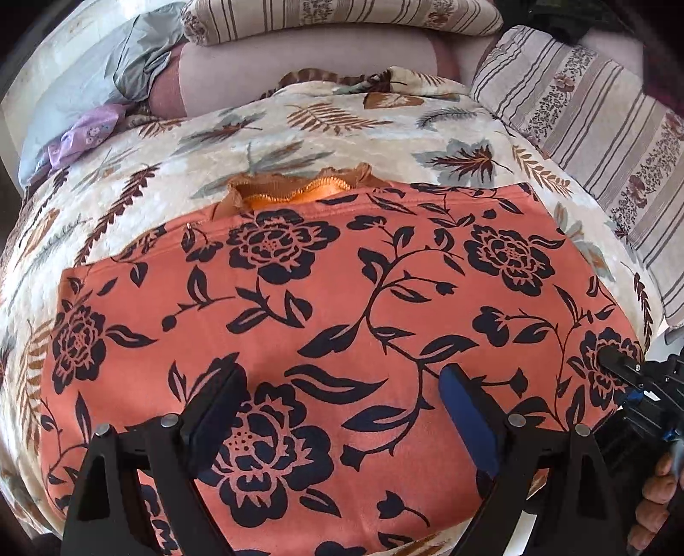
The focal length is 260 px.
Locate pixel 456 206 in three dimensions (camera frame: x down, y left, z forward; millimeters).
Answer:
(-77, -102, 206)

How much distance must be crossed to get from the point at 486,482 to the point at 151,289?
0.751ft

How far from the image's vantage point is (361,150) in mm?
293

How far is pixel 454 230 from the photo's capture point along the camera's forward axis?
0.605 feet

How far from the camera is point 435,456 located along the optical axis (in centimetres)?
9.5

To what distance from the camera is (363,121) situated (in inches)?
13.60

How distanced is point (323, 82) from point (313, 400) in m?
0.580

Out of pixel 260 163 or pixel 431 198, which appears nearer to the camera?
pixel 431 198

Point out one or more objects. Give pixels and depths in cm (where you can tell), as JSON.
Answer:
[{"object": "orange floral garment", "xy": [342, 307], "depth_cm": 14.2}, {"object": "striped pillow", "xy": [598, 128]}, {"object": "leaf-print blanket", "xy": [299, 128], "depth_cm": 32.3}]

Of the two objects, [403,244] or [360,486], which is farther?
[403,244]

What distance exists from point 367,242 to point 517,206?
172mm

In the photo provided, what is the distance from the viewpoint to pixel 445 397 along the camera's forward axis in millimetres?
102

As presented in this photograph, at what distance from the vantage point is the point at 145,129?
14.12 inches

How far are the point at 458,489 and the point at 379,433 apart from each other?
49mm

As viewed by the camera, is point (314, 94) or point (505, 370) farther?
point (314, 94)

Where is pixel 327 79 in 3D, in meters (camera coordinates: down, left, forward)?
(-0.447, 0.027, 0.412)

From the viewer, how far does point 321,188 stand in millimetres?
225

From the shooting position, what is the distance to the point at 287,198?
0.221 metres
